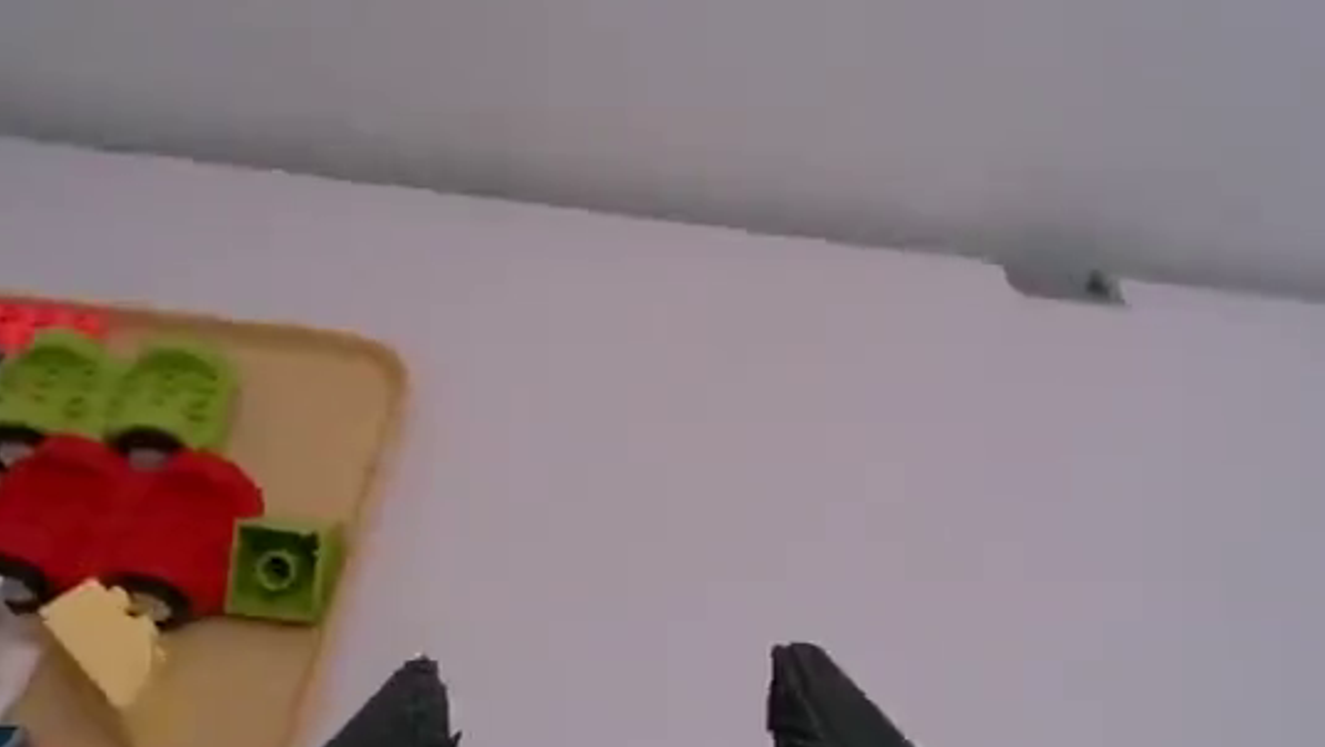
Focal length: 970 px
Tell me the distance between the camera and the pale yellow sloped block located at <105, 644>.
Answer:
Approximately 30.0 cm.
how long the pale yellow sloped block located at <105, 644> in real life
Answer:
About 4.7 cm.
